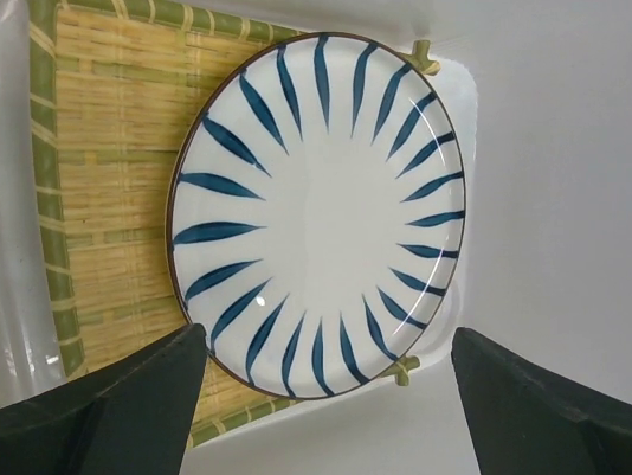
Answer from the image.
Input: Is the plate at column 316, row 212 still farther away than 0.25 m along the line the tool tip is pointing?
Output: nope
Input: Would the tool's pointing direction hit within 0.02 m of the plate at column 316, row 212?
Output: nope
